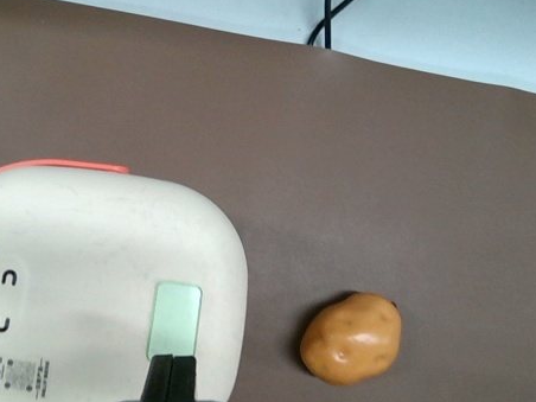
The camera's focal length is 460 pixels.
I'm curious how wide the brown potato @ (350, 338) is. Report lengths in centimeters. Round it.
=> 9 cm
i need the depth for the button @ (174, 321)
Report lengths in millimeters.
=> 246 mm
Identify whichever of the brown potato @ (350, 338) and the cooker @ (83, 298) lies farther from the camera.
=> The brown potato
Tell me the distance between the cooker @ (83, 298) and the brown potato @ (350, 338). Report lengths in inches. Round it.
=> 9 in
